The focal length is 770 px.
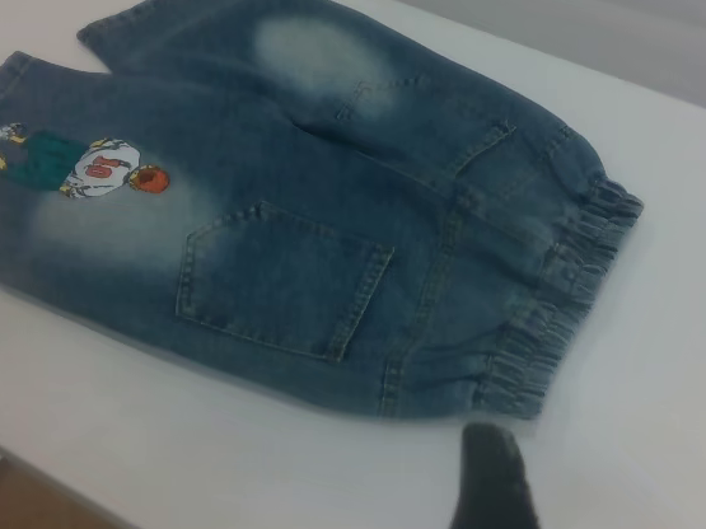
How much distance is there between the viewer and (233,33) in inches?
28.71

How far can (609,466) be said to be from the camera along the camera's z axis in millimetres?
479

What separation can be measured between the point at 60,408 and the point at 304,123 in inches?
11.82

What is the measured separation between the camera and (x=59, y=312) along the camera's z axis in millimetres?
521

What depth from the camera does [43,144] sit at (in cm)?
60.9

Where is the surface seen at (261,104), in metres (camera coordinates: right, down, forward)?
(-0.076, -0.133, 0.645)

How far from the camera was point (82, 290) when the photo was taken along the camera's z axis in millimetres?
528

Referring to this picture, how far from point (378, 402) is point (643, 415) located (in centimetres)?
17.5

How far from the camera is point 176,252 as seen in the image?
0.536m

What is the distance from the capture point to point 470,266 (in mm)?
544

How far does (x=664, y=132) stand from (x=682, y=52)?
14.2 cm

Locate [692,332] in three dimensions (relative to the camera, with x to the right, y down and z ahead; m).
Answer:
(0.243, 0.049, 0.553)

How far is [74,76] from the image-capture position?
0.673 m

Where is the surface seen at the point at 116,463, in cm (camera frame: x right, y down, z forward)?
(-13.7, 11.6, 45.4)

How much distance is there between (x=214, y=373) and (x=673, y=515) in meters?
0.293

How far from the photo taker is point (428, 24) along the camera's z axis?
797 millimetres

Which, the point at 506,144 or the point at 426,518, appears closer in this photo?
the point at 426,518

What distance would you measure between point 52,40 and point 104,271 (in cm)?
30.2

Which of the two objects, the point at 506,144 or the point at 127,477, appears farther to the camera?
the point at 506,144

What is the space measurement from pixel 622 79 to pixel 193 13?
45.0 cm
